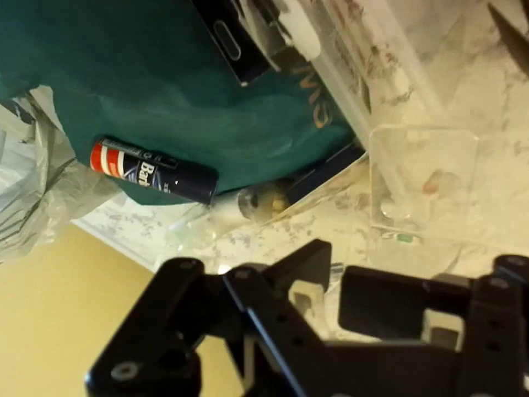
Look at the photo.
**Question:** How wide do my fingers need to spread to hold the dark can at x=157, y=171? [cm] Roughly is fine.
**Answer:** 4 cm.

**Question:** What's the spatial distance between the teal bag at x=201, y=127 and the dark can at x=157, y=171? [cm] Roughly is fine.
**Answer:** 7 cm.

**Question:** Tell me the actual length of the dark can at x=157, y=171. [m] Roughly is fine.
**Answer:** 0.13 m.

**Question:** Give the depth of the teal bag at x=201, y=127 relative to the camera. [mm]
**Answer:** 352 mm.

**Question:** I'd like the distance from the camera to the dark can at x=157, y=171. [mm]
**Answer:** 396 mm.

